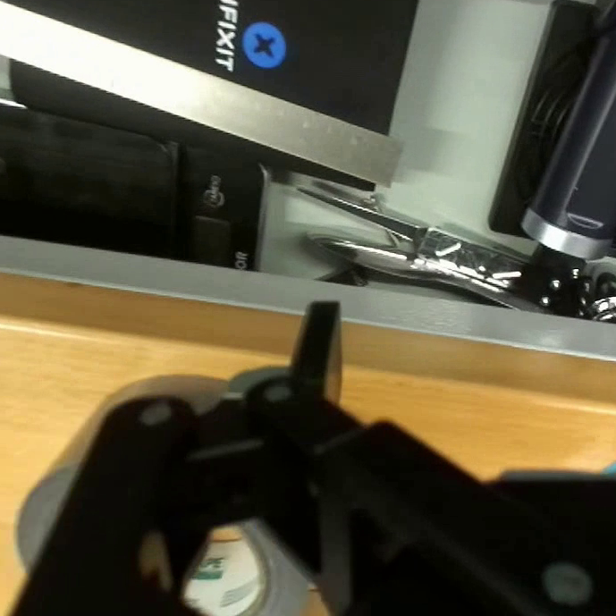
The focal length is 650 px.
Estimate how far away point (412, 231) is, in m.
0.412
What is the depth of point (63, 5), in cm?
31.8
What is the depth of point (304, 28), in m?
0.323
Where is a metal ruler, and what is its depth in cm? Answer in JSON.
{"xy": [115, 64], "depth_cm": 32.7}
